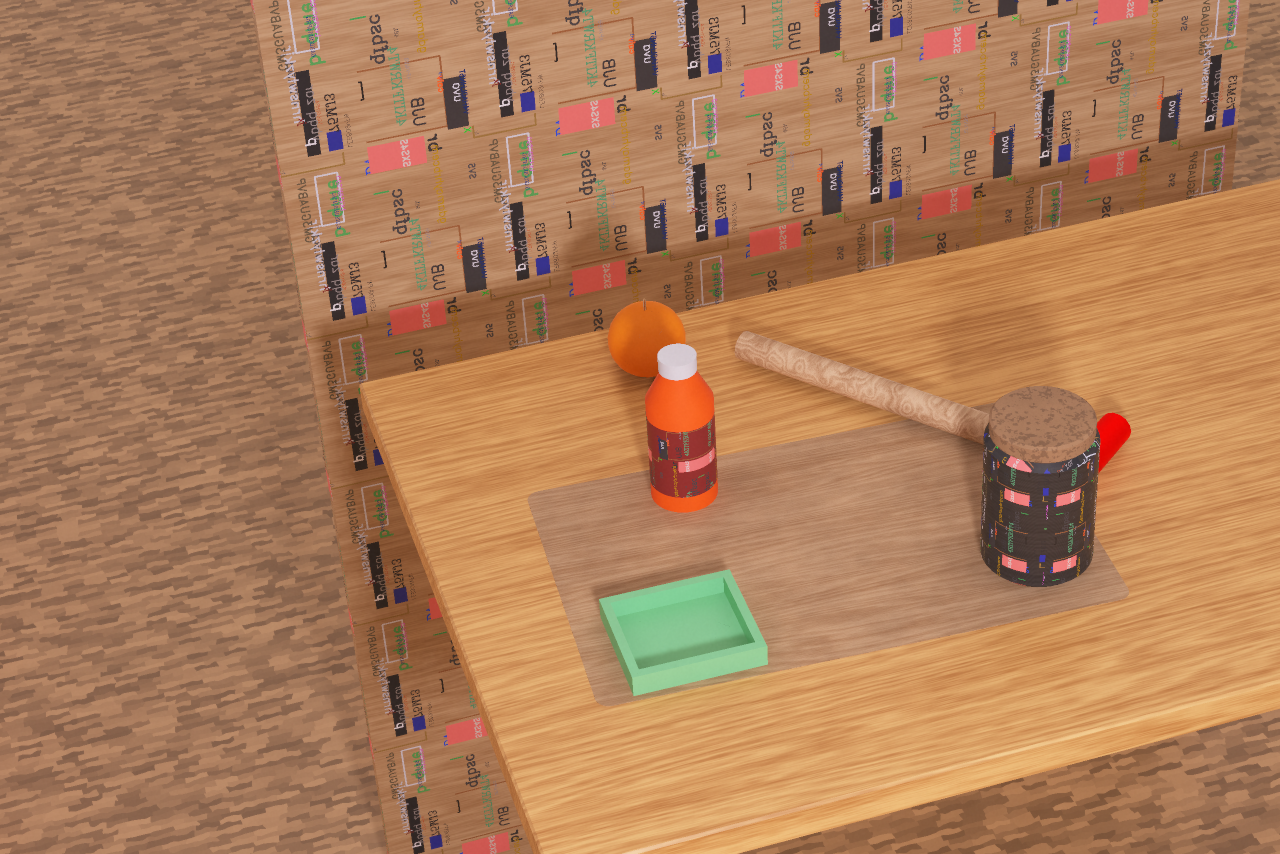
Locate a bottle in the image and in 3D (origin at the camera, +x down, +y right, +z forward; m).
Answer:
[681,433], at (0.005, 0.032, 2.032)

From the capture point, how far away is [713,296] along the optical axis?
2.621 m

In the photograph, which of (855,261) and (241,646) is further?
(241,646)

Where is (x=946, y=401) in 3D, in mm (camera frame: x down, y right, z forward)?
(-21, 248, 2134)

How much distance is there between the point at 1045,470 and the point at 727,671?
0.273 metres

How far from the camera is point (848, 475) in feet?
6.908

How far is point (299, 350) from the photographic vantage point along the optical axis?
12.547ft

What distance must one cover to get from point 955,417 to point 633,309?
0.286 metres

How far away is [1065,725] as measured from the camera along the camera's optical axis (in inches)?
73.51

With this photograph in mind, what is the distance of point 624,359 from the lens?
2.199 meters

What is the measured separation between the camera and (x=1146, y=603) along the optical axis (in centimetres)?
196.5

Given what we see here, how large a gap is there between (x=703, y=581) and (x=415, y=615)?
81.3 cm

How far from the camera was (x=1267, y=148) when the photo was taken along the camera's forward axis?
4118 mm

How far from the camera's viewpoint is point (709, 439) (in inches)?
80.71

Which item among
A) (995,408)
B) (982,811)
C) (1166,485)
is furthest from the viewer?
(982,811)

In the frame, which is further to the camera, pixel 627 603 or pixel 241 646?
pixel 241 646

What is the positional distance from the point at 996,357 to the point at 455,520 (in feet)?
1.589

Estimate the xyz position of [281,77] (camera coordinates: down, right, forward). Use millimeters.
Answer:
(-310, -318, 2339)
